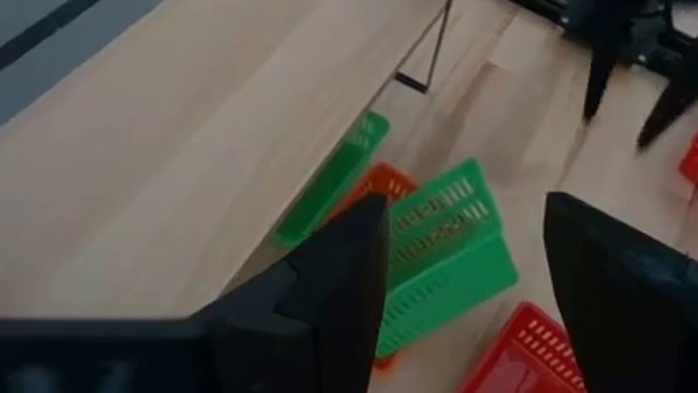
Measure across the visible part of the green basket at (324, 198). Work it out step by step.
Physical span ≈ 15.6 cm
Opposite edges: (280, 247), (383, 118)
Apparent span = √((383 - 280)² + (247 - 118)²) = 165 px
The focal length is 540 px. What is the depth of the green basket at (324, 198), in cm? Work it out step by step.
Distance = focal length · physical span / apparent span = 540 · 15.6 / 165 = 51.1 cm
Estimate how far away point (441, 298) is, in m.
0.390
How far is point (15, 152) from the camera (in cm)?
34.2
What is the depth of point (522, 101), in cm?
63.4
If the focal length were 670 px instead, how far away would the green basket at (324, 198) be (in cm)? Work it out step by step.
Distance = focal length · physical span / apparent span = 670 · 15.6 / 165 = 63.3 cm
